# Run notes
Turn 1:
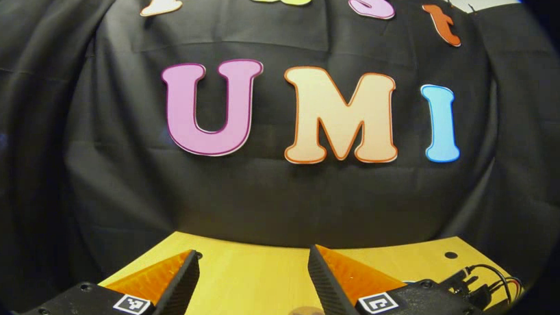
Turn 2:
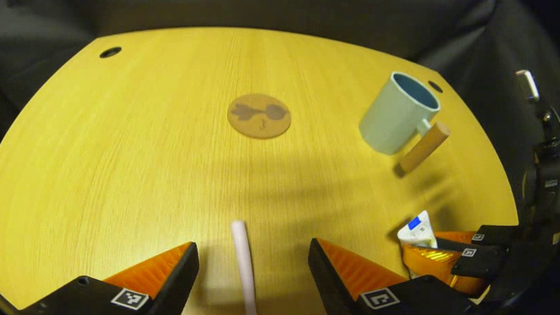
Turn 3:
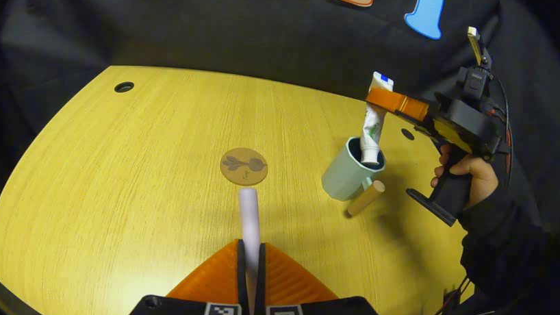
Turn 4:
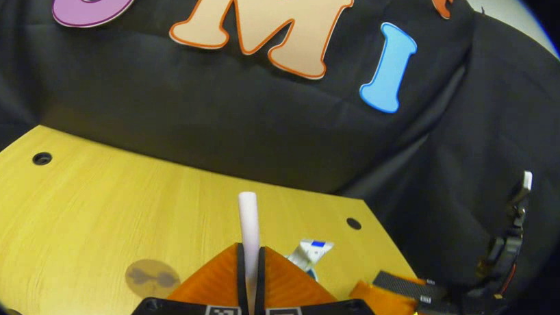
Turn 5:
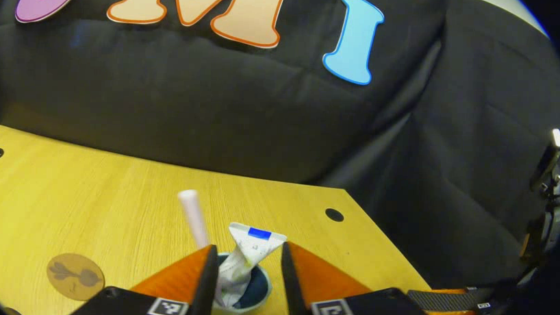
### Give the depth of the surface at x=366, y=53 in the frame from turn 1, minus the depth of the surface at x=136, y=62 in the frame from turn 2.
10.2 inches

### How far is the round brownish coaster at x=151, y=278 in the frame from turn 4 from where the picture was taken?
9.7 inches

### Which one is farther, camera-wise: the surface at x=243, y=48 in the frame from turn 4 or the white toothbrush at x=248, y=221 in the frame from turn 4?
the surface at x=243, y=48 in the frame from turn 4

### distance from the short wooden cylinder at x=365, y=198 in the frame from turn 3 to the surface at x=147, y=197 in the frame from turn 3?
12.6 inches

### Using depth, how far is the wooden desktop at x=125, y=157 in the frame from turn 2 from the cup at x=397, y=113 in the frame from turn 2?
12.6 inches

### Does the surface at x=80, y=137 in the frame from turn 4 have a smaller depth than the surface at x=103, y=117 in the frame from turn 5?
no

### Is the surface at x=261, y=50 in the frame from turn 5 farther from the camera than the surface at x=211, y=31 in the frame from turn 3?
no

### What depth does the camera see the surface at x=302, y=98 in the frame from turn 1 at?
22.8 inches

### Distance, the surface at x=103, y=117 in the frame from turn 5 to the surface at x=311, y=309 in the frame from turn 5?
19.5 inches

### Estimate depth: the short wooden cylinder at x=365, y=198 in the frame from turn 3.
11.6 inches

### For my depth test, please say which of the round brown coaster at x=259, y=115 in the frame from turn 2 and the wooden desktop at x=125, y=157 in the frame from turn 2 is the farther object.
the round brown coaster

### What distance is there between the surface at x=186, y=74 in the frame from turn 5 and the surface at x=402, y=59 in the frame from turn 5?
23.3 inches

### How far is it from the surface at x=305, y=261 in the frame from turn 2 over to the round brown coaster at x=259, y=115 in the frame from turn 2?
8.0 inches

